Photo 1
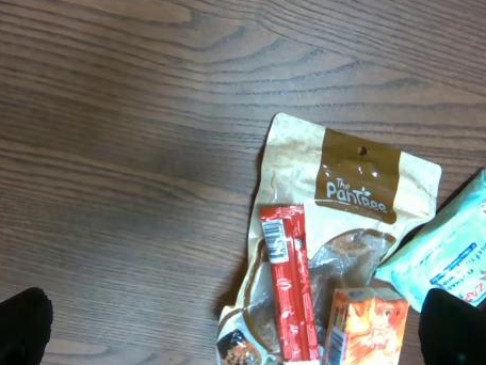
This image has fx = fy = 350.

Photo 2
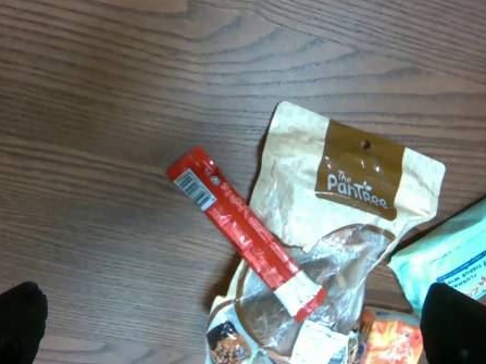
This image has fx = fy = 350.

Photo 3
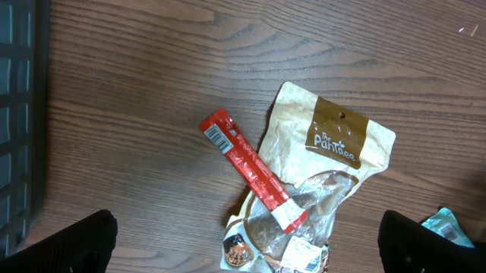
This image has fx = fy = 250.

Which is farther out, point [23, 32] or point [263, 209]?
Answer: Point [263, 209]
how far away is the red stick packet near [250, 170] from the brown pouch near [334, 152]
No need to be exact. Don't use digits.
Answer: Ninety-three millimetres
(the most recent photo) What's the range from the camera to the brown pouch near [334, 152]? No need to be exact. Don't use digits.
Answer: Two hundred sixty-nine millimetres
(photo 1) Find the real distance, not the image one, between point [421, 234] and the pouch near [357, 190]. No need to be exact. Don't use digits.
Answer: Seventy-eight millimetres
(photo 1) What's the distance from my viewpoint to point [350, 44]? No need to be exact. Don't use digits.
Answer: Two hundred sixty-nine millimetres
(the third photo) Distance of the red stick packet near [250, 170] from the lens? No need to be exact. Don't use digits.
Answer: Two hundred seventy-three millimetres
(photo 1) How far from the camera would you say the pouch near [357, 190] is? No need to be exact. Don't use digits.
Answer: Two hundred seventy-three millimetres
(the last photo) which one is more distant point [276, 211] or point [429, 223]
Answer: Point [429, 223]
